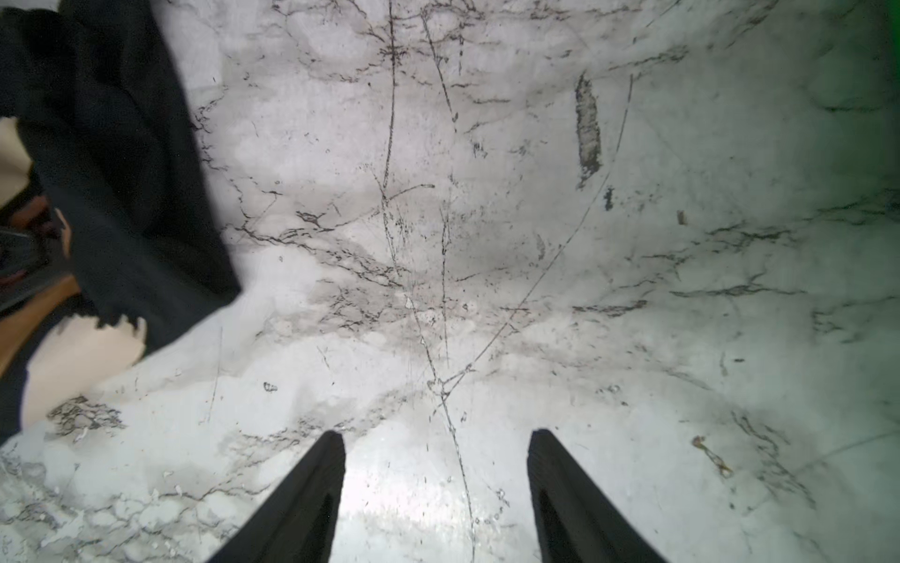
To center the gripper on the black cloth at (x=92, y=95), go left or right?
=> left
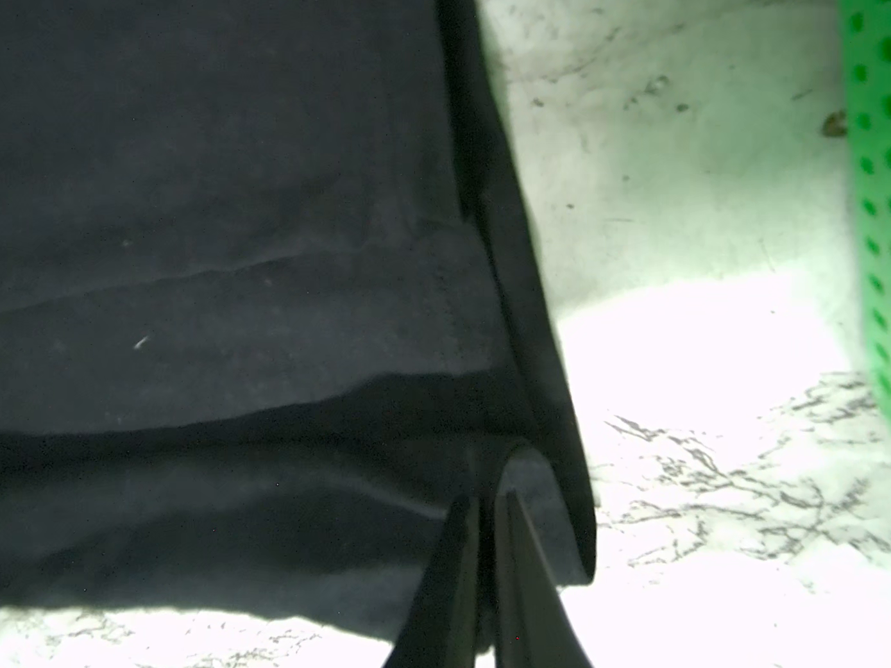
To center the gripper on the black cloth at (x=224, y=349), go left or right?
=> left
